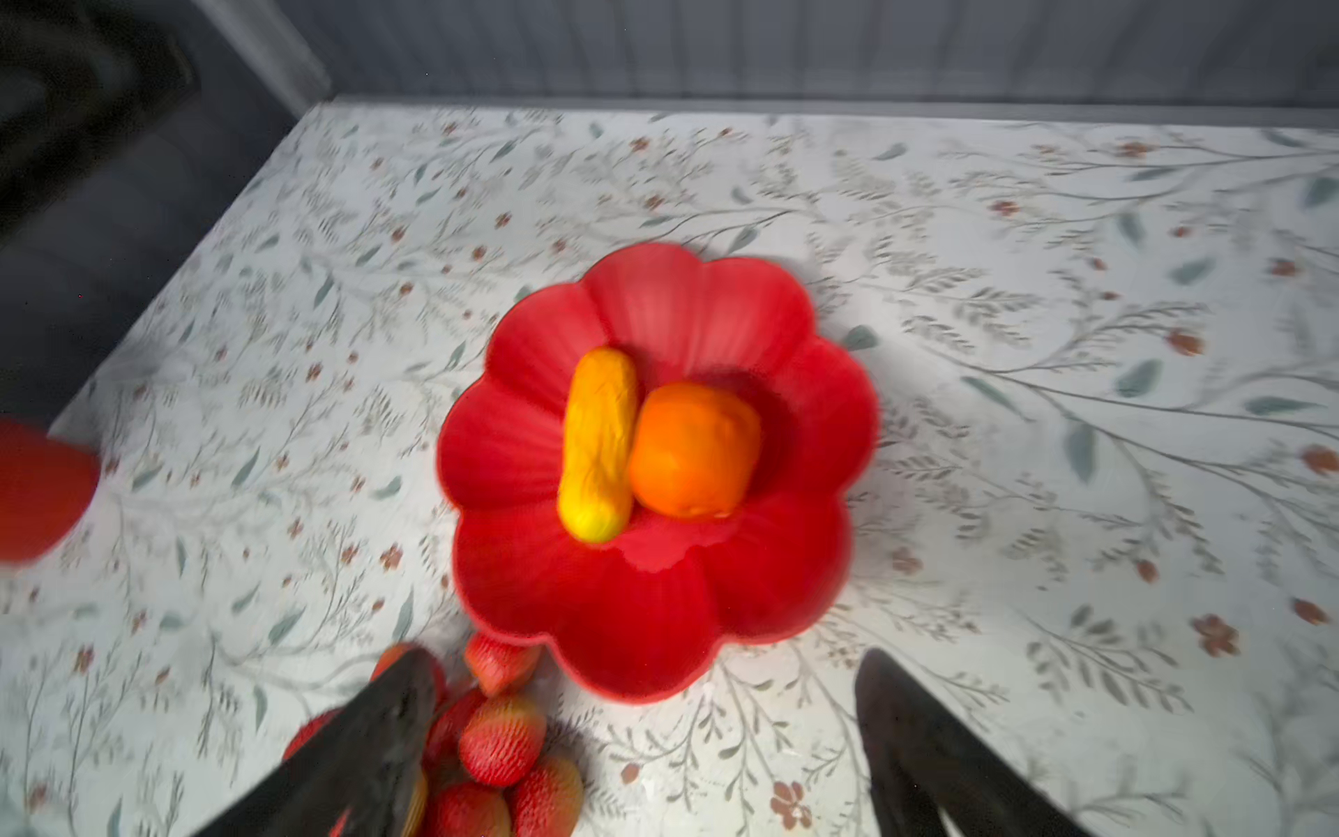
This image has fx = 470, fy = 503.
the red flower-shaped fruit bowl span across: 24 centimetres
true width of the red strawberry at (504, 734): 4 centimetres
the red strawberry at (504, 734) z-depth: 22 centimetres
